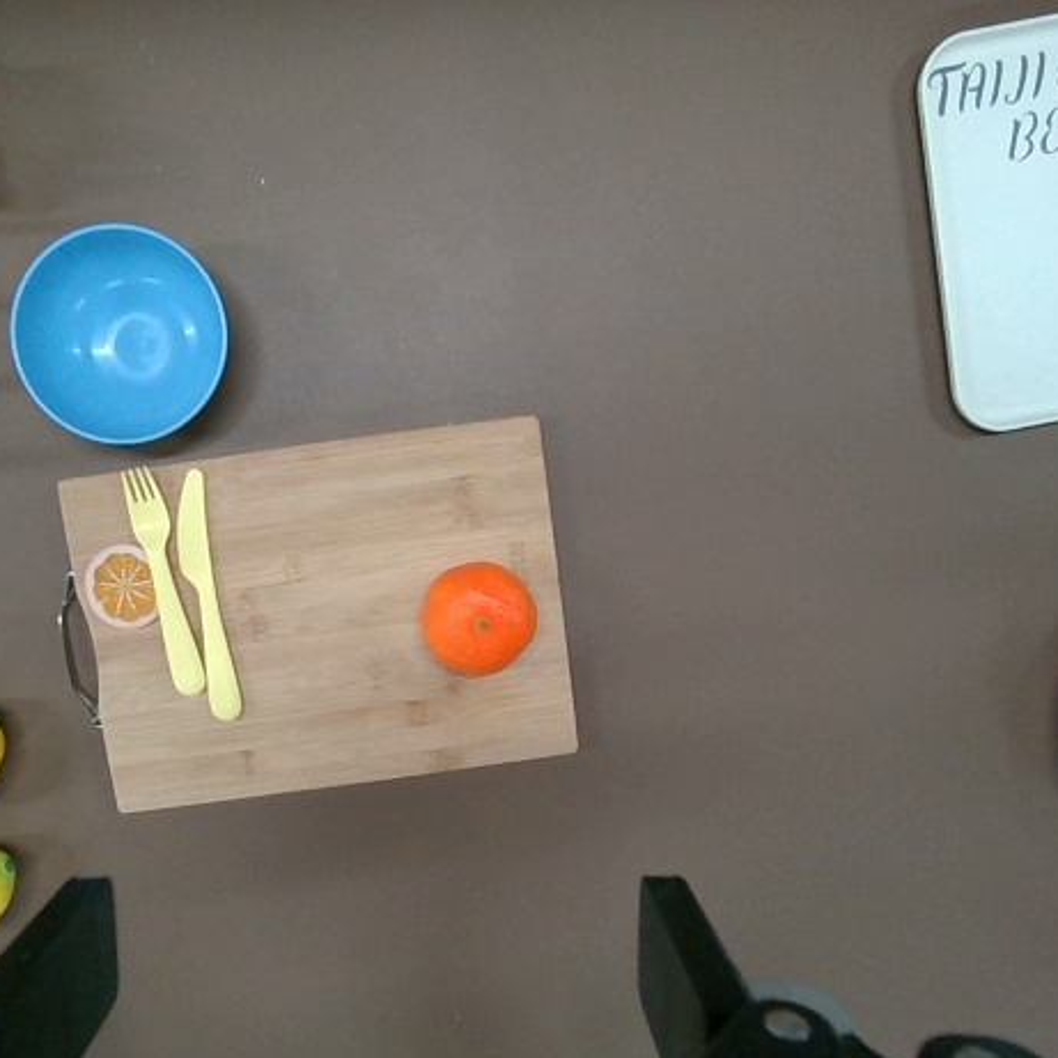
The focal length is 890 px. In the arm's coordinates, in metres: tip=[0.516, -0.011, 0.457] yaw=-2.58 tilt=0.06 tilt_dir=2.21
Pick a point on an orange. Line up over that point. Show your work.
Orange: pixel (478, 618)
Where the gripper would land: (419, 557)
Offset right in the image ≈ 0.037 m
Offset up in the image ≈ -0.031 m
Image right, in the arm's axes = (cos(yaw), sin(yaw)) = (cos(-2.58), sin(-2.58)) = (-0.846, -0.533)
Image up, in the arm's axes = (-sin(yaw), cos(yaw)) = (0.533, -0.846)
Move = offset right * image right + offset up * image up = 0.037 * (-0.846, -0.533) + (-0.031) * (0.533, -0.846) = (-0.048, 0.007) m
Target = tip + move = (0.516, -0.011) + (-0.048, 0.007) = (0.468, -0.004) m
Distance to move = sqrt((-0.048)^2 + 0.007^2) = 0.049 m
Lined up already (within 0.02 m)? 0.049 >= 0.02, so no
